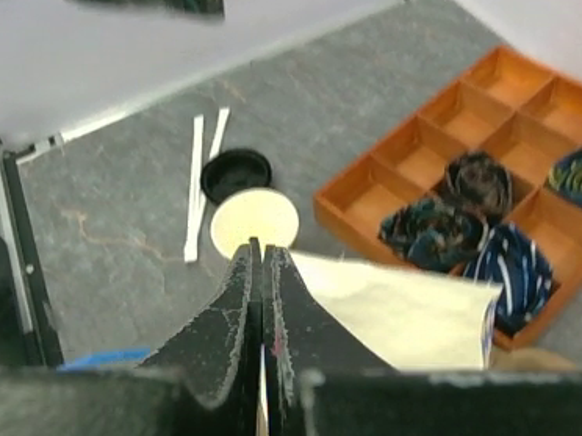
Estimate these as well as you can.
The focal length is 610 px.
Q1. Camera distance of point <556, 85> in m? Number only.
A1. 0.763

Q2. Can you tell me which is farther away, point <374, 80> or point <399, 172>?
A2. point <374, 80>

Q3. Point <285, 233>: more than 0.31m from the lens or not? Reply YES or NO.
A3. YES.

Q4. What's the distance from my viewpoint to point <205, 213> in m? Number only.
A4. 0.743

Q5. From the camera's point of view, is point <257, 283> or point <66, 333> farther away?
A5. point <66, 333>

Q6. Find the real distance, not the image one, between point <556, 85> and point <257, 283>. [m] Number only.
A6. 0.751

